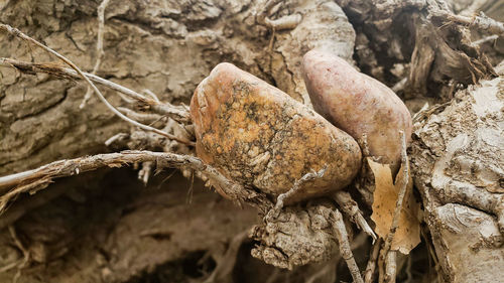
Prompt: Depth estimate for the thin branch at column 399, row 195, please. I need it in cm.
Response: 23.4 cm.

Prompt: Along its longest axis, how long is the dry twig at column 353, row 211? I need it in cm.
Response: 3.4 cm.

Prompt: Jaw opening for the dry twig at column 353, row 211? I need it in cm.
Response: 0.7 cm.

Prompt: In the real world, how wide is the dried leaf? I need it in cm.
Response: 2.6 cm.

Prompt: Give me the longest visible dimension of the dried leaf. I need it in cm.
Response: 5.5 cm.

